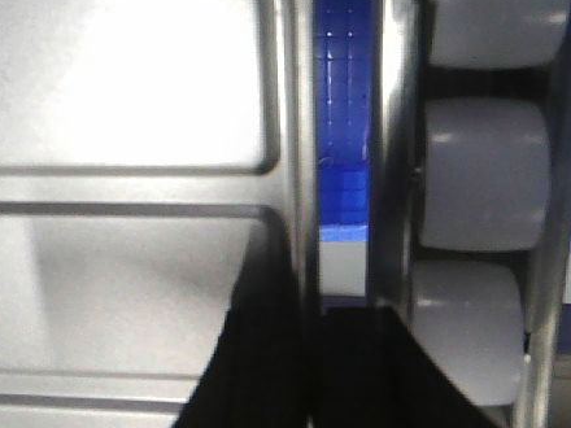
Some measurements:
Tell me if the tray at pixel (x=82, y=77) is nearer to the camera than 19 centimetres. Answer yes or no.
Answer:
yes
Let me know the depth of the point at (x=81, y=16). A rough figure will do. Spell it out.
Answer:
eleven centimetres
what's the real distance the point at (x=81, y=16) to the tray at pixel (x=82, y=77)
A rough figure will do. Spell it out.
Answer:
one centimetre
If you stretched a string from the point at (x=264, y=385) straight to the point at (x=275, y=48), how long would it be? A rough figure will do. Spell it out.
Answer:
five centimetres
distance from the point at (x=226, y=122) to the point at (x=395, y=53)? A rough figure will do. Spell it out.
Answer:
four centimetres
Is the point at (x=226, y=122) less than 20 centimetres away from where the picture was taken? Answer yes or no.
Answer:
yes
